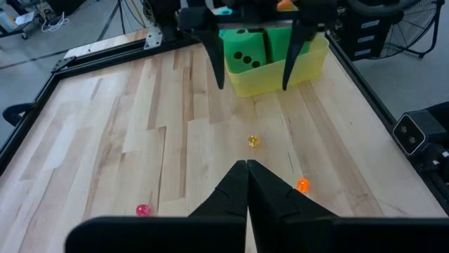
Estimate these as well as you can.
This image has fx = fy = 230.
(1) Give the lateral move that would center the gripper on the yellow bin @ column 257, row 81.
Solution: Right 0.046 m
(2) What's the camera's distance to the yellow bin?
Solution: 0.416 m
